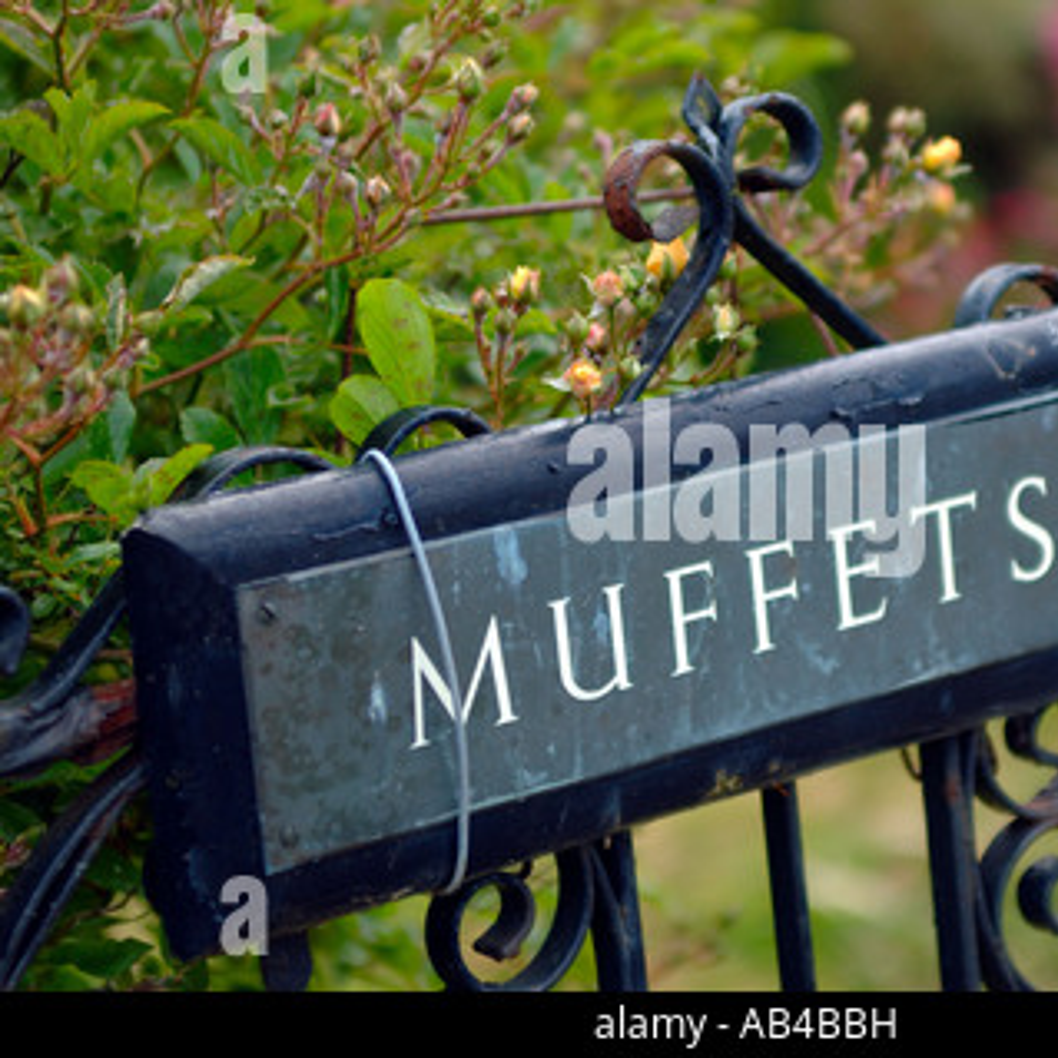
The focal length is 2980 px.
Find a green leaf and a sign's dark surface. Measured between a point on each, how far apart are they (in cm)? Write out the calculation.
Green leaf: pixel (399, 339), depth ≈ 105.9 cm
Sign's dark surface: pixel (645, 605), depth ≈ 107.1 cm
Gap across the image ≈ 12.8 cm
Depth gap = 107.1 − 105.9 = 1.2 cm
Total distance = √(gap across the image² + depth gap²) = √(12.8² + 1.2²) = 12.9 cm
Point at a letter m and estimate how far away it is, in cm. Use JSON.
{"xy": [475, 684], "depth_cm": 103.6}
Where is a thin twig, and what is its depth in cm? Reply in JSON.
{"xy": [542, 207], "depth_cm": 113.8}
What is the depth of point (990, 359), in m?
1.155
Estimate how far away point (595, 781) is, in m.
1.069
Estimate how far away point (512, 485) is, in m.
1.042
